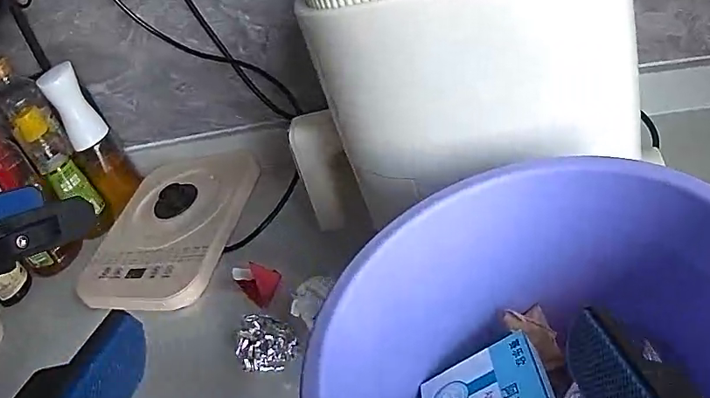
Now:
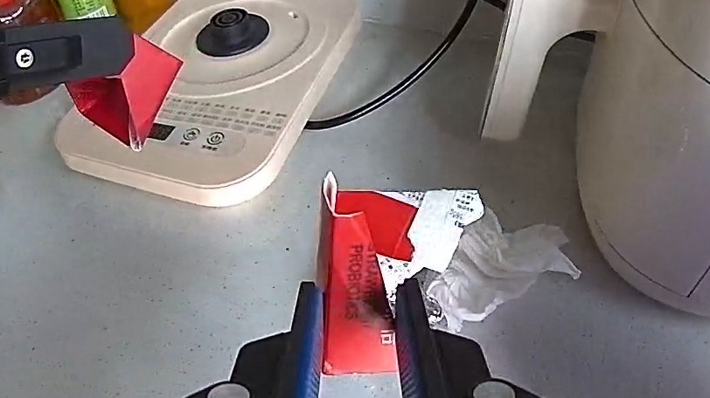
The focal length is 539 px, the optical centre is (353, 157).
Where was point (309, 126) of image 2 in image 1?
[227, 249]
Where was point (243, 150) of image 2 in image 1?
[184, 273]
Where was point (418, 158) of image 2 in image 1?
[300, 251]
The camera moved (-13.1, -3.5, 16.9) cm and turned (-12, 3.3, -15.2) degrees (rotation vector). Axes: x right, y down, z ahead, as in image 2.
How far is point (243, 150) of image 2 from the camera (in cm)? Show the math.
Match in image 1: (184, 273)
Lens distortion: too large to triangulate
Depth: about 30.5 cm
